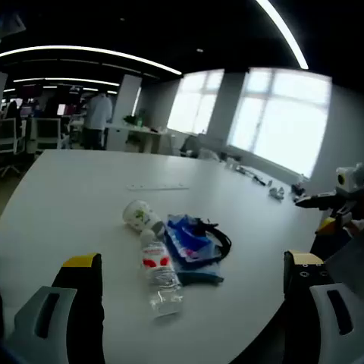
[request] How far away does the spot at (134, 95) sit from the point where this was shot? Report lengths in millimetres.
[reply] 4944 millimetres
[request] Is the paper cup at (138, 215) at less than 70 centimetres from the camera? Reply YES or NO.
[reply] YES
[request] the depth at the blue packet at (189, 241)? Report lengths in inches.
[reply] 13.2 inches
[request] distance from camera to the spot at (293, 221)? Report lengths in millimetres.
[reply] 660 millimetres
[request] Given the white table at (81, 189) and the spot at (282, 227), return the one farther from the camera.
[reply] The spot at (282, 227)
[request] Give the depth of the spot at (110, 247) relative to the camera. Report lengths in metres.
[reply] 0.297 metres
